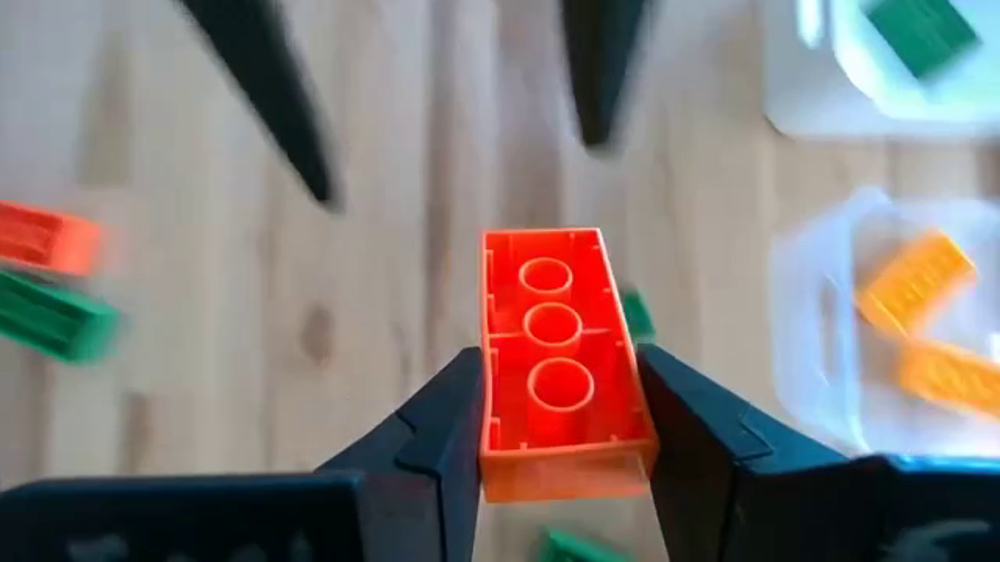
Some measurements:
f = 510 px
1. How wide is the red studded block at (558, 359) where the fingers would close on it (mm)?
30mm
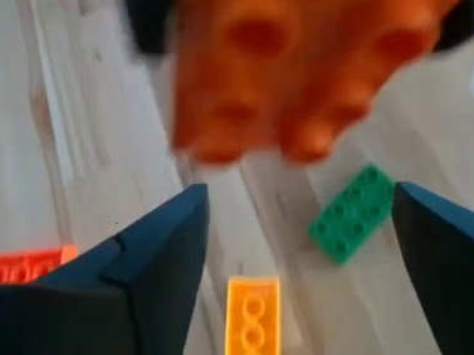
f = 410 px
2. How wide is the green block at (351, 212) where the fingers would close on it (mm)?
33mm
